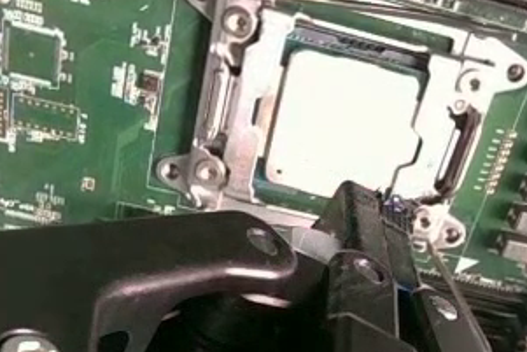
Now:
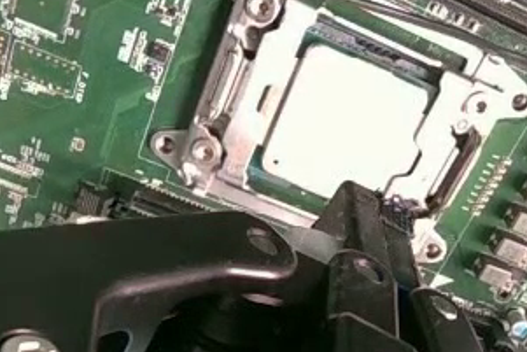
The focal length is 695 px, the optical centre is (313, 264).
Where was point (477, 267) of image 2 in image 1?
[499, 244]
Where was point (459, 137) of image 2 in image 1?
[458, 118]
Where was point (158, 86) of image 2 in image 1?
[154, 116]
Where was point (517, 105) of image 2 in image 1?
[512, 77]
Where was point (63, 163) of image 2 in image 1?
[78, 204]
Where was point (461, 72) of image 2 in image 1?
[448, 53]
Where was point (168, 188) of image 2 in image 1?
[180, 212]
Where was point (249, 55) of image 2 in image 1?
[235, 71]
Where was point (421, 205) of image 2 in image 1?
[430, 193]
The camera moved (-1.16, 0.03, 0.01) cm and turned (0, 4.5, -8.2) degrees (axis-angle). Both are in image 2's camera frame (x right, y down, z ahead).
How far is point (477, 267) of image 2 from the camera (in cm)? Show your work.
Match in image 1: (499, 244)
Lens distortion: small
With the camera's turn undone = (499, 244) rotated by (0, -4.5, 8.2) degrees = (443, 267)
Shift in x = 443 - 477 = -34 px
Pixels from centre = 443 - 313 = 130 px
Depth = (focal length * move right - pixels from centre * move ahead) / shift = (695 * (-1.16) - 130 * 0.01) / (-34) = (-806.2 - 1.3) / (-34) = -807.5 / (-34) = 23.8 cm
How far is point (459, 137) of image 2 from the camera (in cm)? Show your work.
Match in image 1: (458, 118)
Lens distortion: small
With the camera's turn undone = (458, 118) rotated by (0, -4.5, 8.2) degrees = (421, 138)
Shift in x = 421 - 459 = -38 px
Pixels from centre = 421 - 313 = 108 px
Depth = (focal length * move right - pixels from centre * move ahead) / shift = (695 * (-1.16) - 108 * 0.01) / (-38) = (-806.2 - 1.08) / (-38) = -807.28 / (-38) = 21.2 cm
